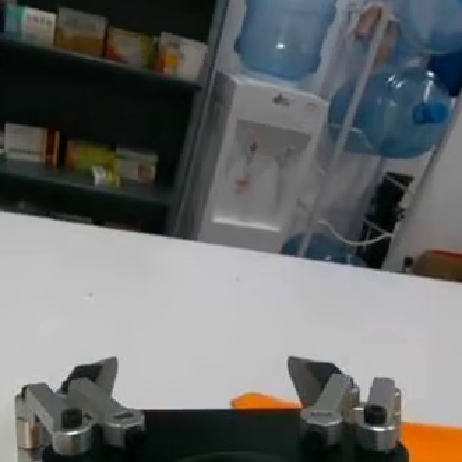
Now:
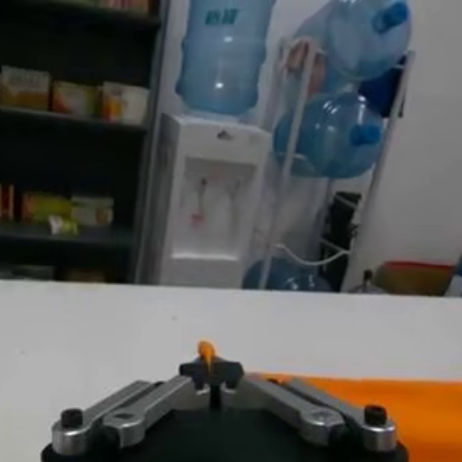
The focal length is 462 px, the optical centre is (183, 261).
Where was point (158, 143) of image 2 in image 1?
[210, 102]
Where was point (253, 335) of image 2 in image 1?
[314, 305]
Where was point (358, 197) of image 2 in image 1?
[409, 180]
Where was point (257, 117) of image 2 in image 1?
[316, 85]
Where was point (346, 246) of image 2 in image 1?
[390, 229]
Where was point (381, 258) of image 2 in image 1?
[425, 247]
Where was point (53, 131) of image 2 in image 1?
[104, 80]
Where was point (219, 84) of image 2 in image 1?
[281, 45]
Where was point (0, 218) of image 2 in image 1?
[44, 163]
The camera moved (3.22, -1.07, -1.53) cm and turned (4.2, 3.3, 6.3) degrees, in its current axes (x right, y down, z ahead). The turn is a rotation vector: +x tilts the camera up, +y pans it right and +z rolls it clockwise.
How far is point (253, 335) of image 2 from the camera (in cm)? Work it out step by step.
In image 1: (314, 305)
Lens distortion: small
Without the rotation = (314, 305) rotated by (-4.2, -3.3, -6.3) degrees = (293, 325)
Parallax in x = 293 − 253 = 40 px
Pixels from centre = 293 − 183 = 110 px
Depth = (focal length × move right − pixels from centre × move ahead) ÷ parallax = (462 × 3.22 − 110 × (-1.53)) ÷ 40 = (1487.64 − (-168.3)) ÷ 40 = 1655.94 ÷ 40 = 41.4 cm
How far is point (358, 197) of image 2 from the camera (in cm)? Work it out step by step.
In image 1: (409, 180)
Lens distortion: small
Without the rotation = (409, 180) rotated by (-4.2, -3.3, -6.3) degrees = (367, 194)
Parallax in x = 367 − 358 = 9 px, too small to triangulate
Estimated depth ≈ 178.0 cm
